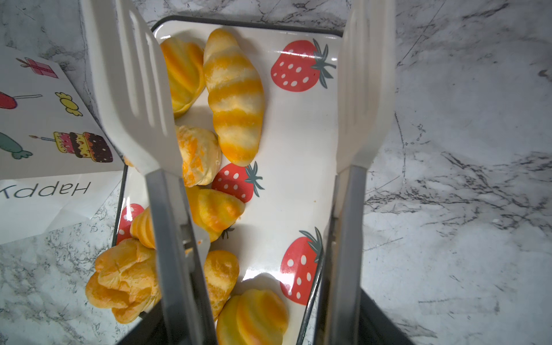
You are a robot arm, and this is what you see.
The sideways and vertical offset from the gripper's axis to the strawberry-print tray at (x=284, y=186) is 0.4 inches to the right and 0.9 inches down.
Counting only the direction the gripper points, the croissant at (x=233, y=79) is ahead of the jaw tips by 5.5 inches.
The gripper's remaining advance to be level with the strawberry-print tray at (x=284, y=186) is 4.6 inches.
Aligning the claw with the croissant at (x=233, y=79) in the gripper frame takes 1.6 inches to the left and 3.0 inches up.
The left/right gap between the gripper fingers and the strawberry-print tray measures 0.4 inches to the right.
